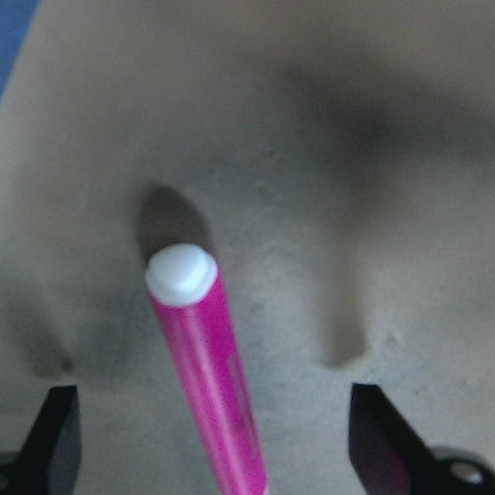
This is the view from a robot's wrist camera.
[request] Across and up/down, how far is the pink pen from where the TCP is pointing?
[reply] Left by 0.3 centimetres, up by 2.0 centimetres
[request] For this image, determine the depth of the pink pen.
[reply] Approximately 12.9 centimetres
